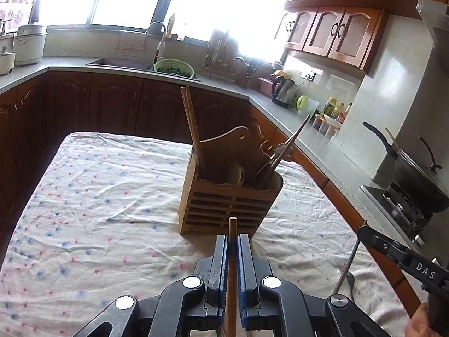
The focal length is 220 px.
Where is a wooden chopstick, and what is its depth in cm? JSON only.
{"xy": [186, 97], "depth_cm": 28.4}
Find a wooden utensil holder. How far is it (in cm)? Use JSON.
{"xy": [208, 204], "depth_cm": 33.7}
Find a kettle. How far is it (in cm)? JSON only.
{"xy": [282, 87], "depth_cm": 149.8}
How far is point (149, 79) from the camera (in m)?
1.18
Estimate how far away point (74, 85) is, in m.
1.02
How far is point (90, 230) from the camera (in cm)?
29.6
